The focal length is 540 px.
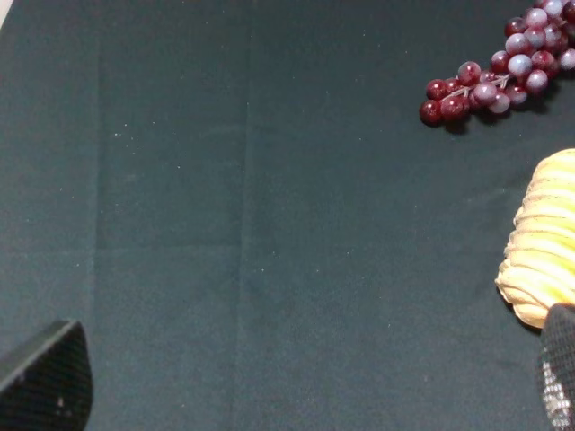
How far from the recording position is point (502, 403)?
1.127ft

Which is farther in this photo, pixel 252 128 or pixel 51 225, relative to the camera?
pixel 252 128

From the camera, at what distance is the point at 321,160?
1.439ft

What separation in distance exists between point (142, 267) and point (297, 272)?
0.11 metres

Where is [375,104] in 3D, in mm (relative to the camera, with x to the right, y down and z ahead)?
(76, -94, 474)

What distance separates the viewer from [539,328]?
36.9 cm

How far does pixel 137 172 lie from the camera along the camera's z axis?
0.42 metres

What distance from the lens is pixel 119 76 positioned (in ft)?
1.56

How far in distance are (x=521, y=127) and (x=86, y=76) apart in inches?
14.73

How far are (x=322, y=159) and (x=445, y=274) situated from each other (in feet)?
0.43

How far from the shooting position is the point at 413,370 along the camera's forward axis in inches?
13.84

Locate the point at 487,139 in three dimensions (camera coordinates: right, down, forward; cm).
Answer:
(16.6, -6.1, 45.8)

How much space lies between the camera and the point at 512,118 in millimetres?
472

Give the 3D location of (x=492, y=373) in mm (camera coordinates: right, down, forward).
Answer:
(131, 103, 353)

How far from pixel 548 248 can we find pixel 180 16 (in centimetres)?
38.1

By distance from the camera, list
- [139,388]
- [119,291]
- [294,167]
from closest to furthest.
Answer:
[139,388] → [119,291] → [294,167]

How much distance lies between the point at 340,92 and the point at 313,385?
10.09 inches

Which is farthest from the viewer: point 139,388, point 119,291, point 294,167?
point 294,167

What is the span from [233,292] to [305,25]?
0.28 m

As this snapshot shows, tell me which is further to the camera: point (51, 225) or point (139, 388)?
point (51, 225)

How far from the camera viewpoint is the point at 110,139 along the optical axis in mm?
440

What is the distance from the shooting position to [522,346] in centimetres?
36.4

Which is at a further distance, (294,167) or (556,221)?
(294,167)
